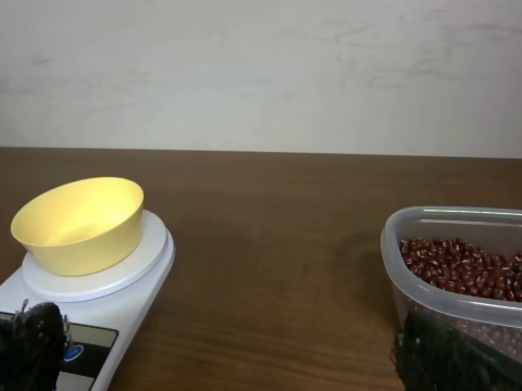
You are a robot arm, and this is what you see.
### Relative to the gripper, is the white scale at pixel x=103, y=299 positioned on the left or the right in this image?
left

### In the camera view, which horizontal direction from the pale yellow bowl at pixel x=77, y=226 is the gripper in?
right

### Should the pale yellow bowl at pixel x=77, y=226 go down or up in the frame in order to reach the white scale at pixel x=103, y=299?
down

